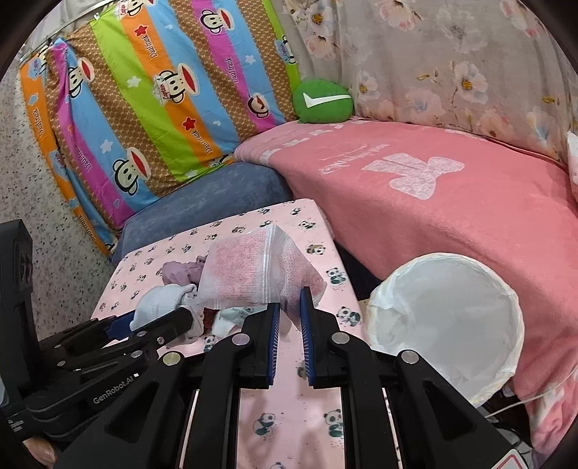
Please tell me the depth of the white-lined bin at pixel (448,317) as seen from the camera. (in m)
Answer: 0.345 metres
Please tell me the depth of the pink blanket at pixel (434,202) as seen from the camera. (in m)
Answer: 0.370 metres
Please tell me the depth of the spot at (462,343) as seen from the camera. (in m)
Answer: 0.308 metres
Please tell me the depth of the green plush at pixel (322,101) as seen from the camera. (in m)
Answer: 1.067 metres
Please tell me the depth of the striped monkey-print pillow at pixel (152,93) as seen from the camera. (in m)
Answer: 0.681 metres
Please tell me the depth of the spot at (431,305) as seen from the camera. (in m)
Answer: 0.362 metres
